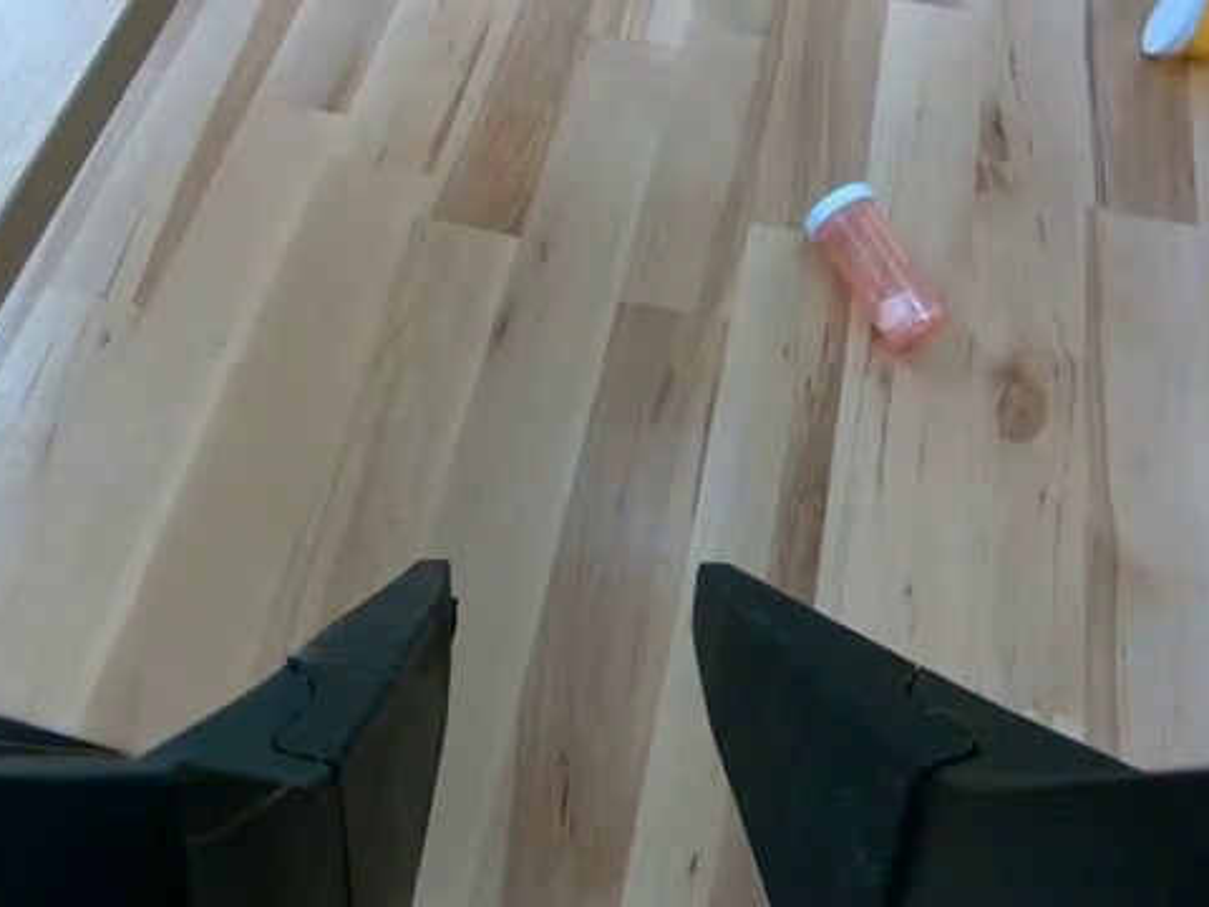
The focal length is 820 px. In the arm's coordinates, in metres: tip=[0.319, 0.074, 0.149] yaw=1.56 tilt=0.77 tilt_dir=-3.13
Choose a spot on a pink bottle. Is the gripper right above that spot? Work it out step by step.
Pink bottle: at (875, 260)
Spot straight below the gripper: (560, 730)
Error right in the image: about 0.120 m
Error up in the image: about 0.163 m
Image right, in the arm's axes = (cos(yaw), sin(yaw)) = (cos(1.56), sin(1.56)) = (0.011, 1.000)
Image up, in the arm's axes = (-sin(yaw), cos(yaw)) = (-1.000, 0.011)
Move = error right * image right + error up * image up = 0.120 * (0.011, 1.000) + 0.163 * (-1.000, 0.011) = (-0.162, 0.122) m
New position = tip + move = (0.319, 0.074) + (-0.162, 0.122) = (0.157, 0.196) m
Length of the move = sqrt((-0.162)^2 + 0.122^2) = 0.203 m
Lined up (within 0.02 m)? 0.203 >= 0.02, so no
